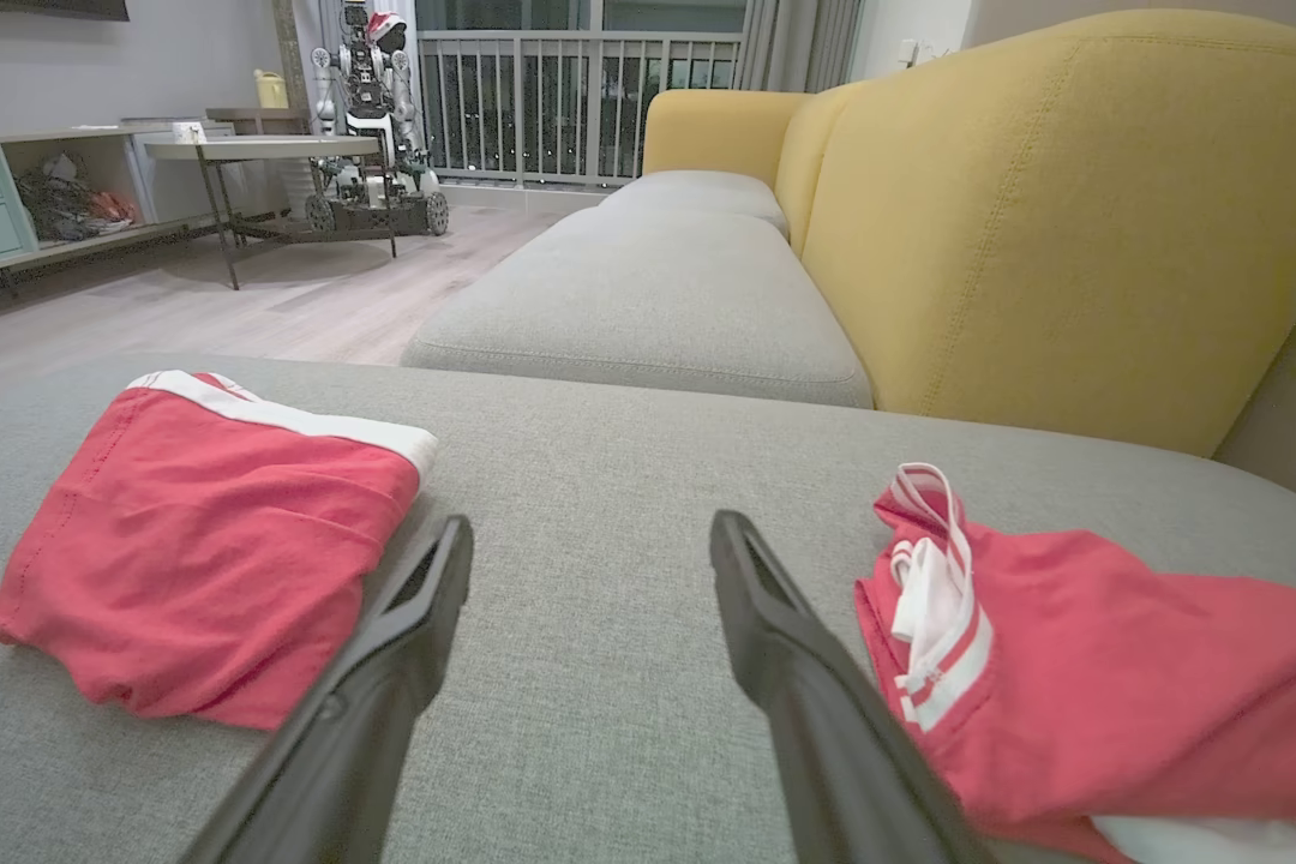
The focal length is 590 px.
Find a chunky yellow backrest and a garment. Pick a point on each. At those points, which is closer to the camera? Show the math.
Chunky yellow backrest: pixel (1079, 214), depth: about 48.2 cm
Garment: pixel (226, 502), depth: about 24.2 cm
Comparison: 24.2 < 48.2
Answer: garment
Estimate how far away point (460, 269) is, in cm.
244.7
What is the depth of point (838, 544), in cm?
29.8
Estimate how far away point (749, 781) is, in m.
0.20
